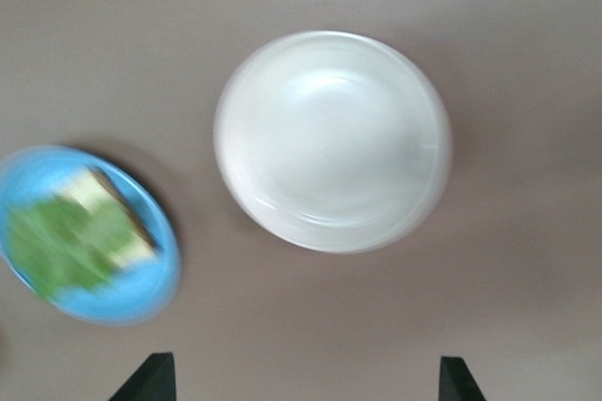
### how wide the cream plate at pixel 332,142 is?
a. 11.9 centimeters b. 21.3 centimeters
b.

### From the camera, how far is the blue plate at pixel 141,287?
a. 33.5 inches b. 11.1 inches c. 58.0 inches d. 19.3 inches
d.

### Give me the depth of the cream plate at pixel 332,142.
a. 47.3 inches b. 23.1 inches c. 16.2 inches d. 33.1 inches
c.

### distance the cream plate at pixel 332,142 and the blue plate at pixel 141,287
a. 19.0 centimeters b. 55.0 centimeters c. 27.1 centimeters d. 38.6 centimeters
c.

